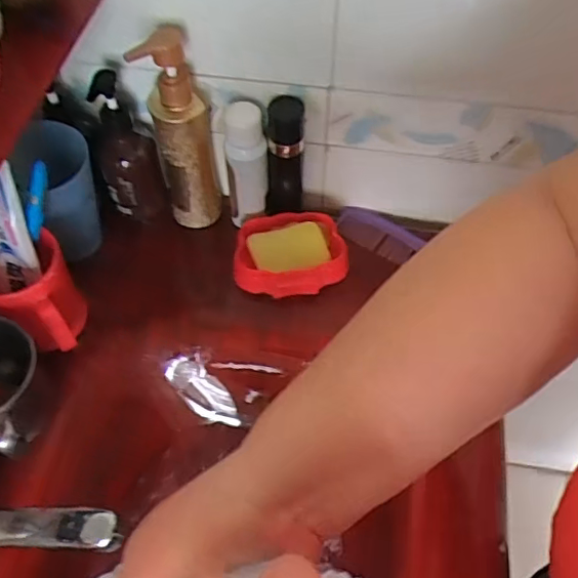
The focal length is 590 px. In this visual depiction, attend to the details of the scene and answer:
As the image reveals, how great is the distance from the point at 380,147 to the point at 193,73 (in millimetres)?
199

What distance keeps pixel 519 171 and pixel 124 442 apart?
0.48 meters

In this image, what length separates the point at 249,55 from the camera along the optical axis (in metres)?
0.54

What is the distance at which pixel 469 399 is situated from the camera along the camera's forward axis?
0.932ft

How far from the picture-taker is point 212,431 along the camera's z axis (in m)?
0.61

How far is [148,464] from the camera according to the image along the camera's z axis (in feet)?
1.94

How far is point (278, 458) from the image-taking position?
270 millimetres

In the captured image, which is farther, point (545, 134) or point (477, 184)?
point (477, 184)

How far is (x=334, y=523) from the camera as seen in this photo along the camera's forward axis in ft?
0.92

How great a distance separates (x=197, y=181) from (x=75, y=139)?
12.6 centimetres

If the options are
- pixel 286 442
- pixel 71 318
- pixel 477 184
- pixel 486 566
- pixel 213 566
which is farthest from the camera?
pixel 477 184

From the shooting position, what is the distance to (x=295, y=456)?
0.27m

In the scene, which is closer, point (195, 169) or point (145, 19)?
point (145, 19)

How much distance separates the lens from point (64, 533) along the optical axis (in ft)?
1.26

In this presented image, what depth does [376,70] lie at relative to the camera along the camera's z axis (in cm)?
52.3

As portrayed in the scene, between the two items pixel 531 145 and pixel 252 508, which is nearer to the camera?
pixel 252 508

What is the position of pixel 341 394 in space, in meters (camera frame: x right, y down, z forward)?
(0.025, 0.049, 0.276)

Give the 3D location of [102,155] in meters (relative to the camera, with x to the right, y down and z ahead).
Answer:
(-0.189, -0.136, 0.596)

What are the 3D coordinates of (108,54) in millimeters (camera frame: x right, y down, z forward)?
(-173, -224, 560)

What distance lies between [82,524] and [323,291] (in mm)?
340

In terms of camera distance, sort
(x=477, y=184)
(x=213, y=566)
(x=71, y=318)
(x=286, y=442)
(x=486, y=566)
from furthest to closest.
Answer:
1. (x=477, y=184)
2. (x=71, y=318)
3. (x=486, y=566)
4. (x=286, y=442)
5. (x=213, y=566)

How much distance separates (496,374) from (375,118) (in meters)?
0.35

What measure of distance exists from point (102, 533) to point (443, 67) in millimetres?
452
